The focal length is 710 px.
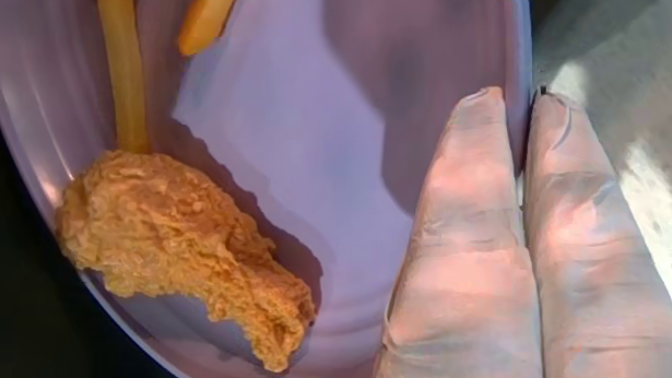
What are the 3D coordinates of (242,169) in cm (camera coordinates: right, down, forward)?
(-2.6, -0.6, 20.6)

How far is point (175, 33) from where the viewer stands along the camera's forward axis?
214 millimetres

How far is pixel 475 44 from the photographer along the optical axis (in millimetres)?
137

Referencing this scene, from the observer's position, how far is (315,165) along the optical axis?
0.614 feet

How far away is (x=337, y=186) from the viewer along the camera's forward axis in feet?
0.601

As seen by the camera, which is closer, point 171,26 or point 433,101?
point 433,101

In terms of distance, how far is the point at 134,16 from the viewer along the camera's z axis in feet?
0.728

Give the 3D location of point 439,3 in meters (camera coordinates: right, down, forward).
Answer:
(0.022, -0.039, 0.144)

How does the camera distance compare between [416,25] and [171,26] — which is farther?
[171,26]

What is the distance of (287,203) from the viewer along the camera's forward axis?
0.196 metres

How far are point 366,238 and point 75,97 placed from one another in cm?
11.5

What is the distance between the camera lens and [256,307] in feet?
0.621

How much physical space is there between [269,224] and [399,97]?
0.061 m

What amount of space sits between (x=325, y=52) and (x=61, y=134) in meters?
0.107

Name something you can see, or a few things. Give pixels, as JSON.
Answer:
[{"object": "fried chunk", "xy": [179, 250]}]

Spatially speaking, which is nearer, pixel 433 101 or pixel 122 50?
pixel 433 101

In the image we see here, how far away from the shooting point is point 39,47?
0.235 meters

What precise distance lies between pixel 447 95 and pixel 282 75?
0.056 m
